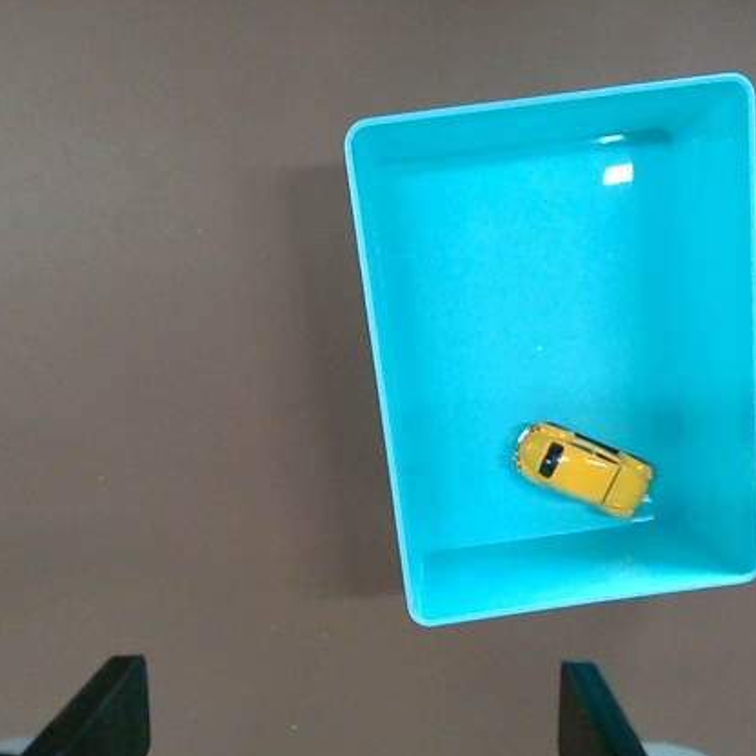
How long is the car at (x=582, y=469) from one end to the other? 10.5 cm
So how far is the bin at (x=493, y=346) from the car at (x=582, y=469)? 11.3 cm
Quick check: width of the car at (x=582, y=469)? 4.5 cm
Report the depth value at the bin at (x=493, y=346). 53.2 cm
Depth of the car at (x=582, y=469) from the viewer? 52.0 cm
